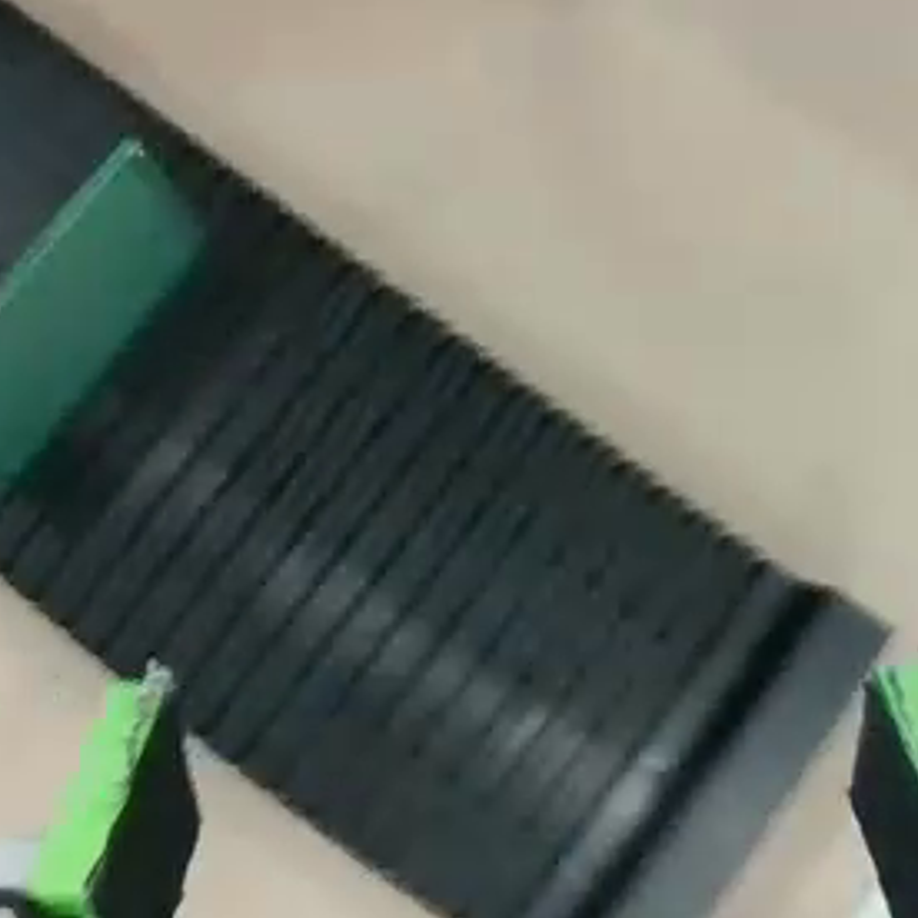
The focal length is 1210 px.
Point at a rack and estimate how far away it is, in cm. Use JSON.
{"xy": [404, 550], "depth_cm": 43.0}
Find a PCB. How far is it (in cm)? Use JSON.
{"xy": [51, 314], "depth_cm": 38.8}
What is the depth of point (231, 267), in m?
0.45
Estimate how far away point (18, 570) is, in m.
0.41
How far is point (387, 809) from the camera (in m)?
0.41
